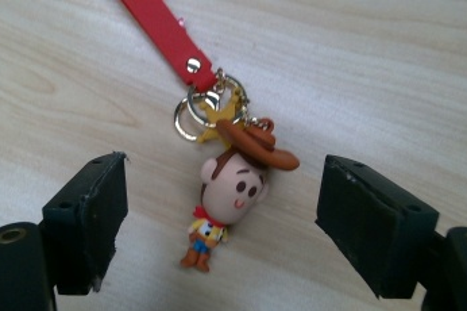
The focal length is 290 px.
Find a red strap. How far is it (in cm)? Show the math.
Pixel: (155, 18)
Edges: (160, 49), (184, 30)
Size in the image = sqrt((184 - 160)^2 + (49 - 30)^2) = 31 px
True size ≈ 1.6 cm
Distance from the camera = focal length * true size / size in the image = 290 * 1.6 / 31 = 15.0 cm
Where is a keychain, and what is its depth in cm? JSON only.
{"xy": [235, 172], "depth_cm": 12.4}
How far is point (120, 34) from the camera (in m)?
0.157
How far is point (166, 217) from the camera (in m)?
0.147
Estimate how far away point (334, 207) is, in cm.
9.2
